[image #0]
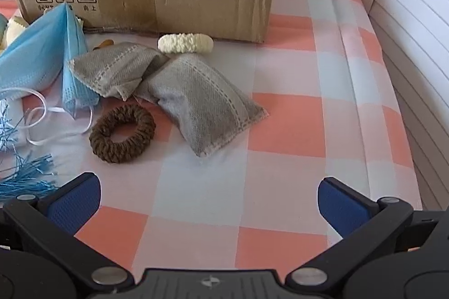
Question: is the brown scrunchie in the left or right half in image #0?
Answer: left

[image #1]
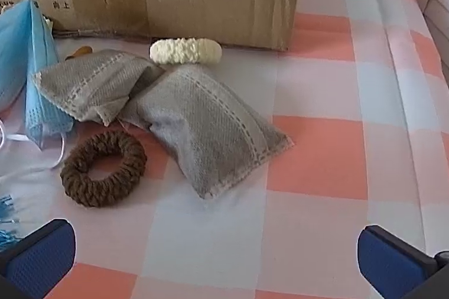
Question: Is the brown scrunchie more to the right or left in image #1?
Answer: left

